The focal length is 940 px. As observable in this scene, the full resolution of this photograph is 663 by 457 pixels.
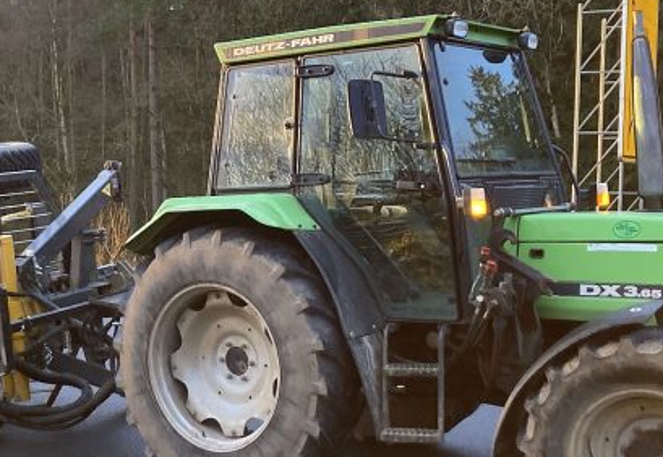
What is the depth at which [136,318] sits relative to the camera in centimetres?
479

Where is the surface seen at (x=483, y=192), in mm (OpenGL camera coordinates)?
(654, 157, -4230)

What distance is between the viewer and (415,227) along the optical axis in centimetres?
446

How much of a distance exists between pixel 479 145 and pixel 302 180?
87 cm

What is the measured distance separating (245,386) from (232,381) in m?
0.08

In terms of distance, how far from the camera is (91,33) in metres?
27.6

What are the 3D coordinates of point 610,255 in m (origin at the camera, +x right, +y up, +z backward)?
(1.17, -0.12, -4.20)

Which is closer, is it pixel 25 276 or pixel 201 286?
pixel 201 286

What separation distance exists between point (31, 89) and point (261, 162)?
26.2 metres

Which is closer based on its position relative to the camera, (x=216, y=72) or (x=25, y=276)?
(x=25, y=276)

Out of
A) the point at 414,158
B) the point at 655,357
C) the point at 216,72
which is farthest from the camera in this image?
the point at 216,72

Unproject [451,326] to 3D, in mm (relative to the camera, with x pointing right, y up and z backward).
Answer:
(542, -452, -4412)

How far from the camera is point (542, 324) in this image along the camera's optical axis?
4346mm

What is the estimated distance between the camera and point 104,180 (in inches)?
244

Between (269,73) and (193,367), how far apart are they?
1.58 metres

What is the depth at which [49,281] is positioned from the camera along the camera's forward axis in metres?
5.88

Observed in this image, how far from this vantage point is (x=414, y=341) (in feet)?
14.8

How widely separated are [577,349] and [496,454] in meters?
0.55

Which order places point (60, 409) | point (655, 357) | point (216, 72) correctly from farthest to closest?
point (216, 72) > point (60, 409) > point (655, 357)

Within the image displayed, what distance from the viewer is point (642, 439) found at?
150 inches

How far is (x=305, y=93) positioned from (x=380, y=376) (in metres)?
1.47

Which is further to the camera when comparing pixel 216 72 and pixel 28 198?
pixel 216 72

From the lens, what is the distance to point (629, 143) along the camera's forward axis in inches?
548
